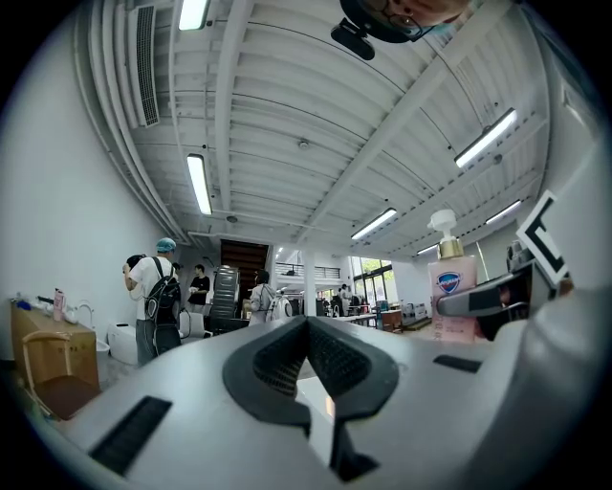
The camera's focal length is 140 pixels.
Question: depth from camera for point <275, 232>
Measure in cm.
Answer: around 372.0 cm

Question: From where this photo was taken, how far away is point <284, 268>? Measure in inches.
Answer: around 211.8 in

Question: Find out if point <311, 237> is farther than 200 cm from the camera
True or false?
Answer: true

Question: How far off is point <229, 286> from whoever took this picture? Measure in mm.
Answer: around 3085 mm

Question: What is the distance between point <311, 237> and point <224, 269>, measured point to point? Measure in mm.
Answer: around 2421 mm

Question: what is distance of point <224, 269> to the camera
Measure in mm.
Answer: around 3180 mm

